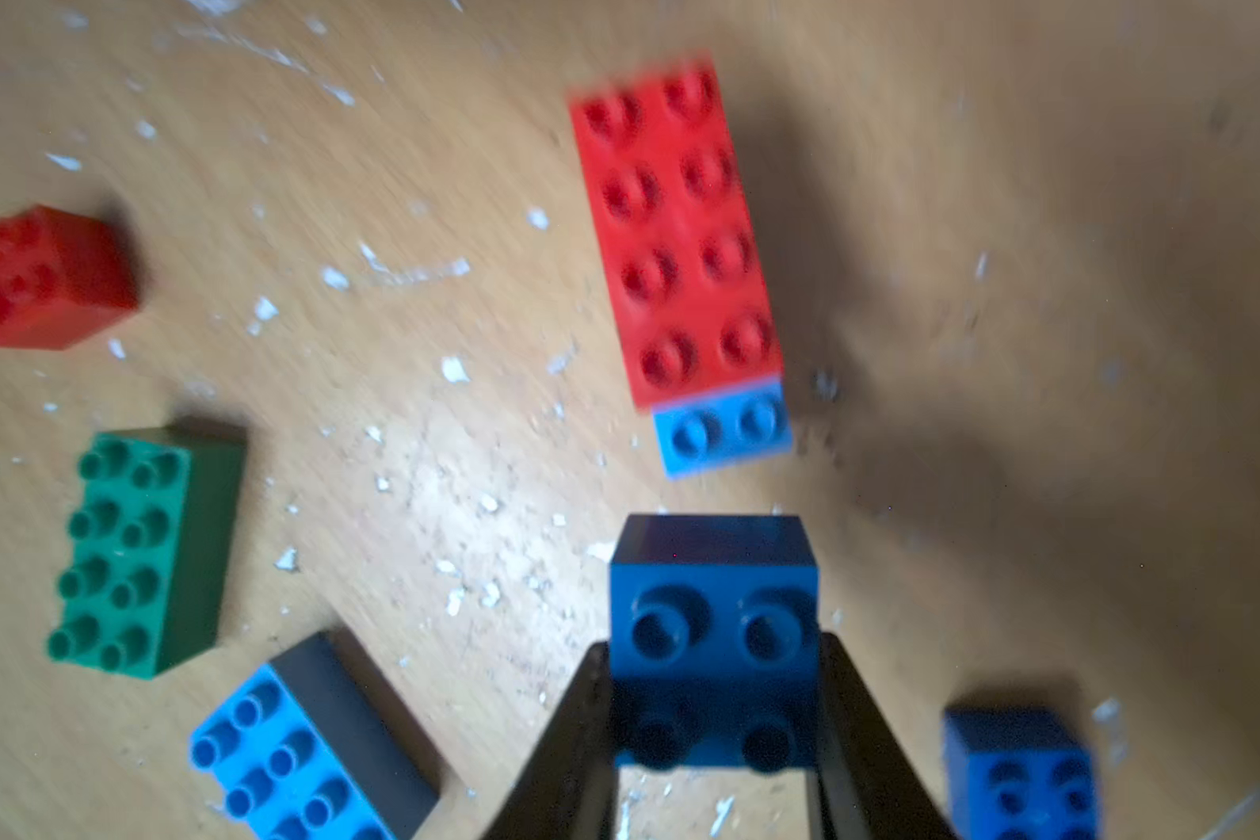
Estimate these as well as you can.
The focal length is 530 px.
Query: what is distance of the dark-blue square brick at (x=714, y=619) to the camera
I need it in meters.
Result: 0.082 m from the camera.
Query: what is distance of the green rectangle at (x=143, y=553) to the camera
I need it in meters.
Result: 0.159 m from the camera.
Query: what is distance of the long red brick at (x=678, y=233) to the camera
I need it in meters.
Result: 0.108 m from the camera.
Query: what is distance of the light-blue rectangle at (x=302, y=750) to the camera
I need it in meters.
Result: 0.150 m from the camera.
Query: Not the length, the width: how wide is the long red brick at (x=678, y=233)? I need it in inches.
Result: My estimate is 1.2 in.
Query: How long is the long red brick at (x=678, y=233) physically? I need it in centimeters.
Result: close to 6.2 cm
